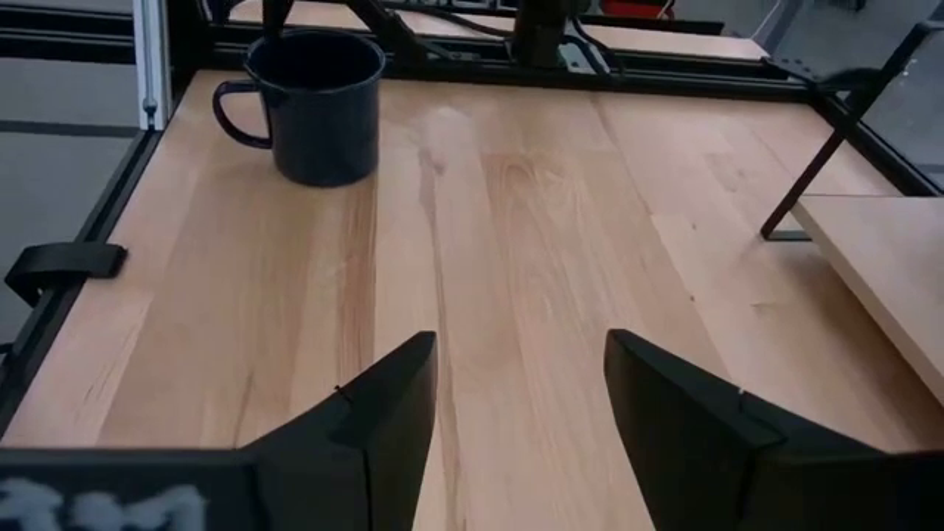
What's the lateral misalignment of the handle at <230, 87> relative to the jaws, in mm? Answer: About 195mm to the left.
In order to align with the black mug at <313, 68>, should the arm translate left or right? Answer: For the black mug at <313, 68>, it's left.
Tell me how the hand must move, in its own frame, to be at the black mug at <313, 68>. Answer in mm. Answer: Move the gripper 141mm to the left, 71mm up and 321mm forward.
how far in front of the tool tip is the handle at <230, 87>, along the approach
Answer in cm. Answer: 28.6cm forward.
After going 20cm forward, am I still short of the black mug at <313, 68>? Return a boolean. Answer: true
